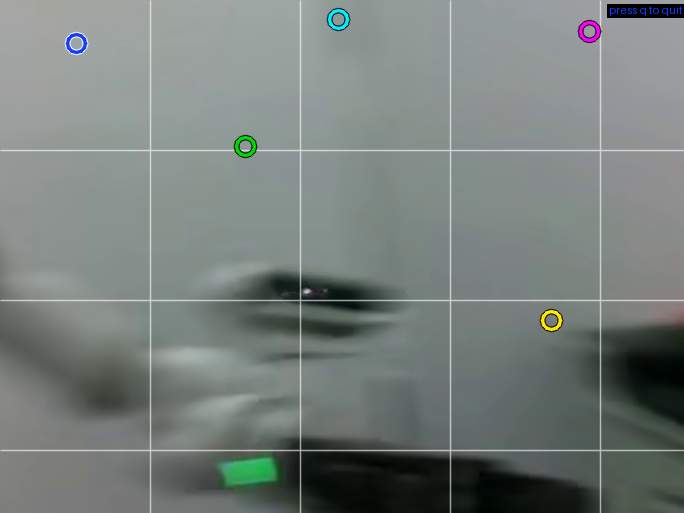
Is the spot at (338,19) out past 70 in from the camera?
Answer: no
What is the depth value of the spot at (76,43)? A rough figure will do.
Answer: approximately 28 in
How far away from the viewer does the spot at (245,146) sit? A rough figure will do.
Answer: approximately 29 in
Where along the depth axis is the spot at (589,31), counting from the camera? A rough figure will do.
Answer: approximately 30 in
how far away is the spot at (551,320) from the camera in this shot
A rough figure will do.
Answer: approximately 30 in
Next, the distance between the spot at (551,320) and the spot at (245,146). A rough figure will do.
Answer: approximately 11 in
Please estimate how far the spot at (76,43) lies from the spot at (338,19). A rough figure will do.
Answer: approximately 8 in
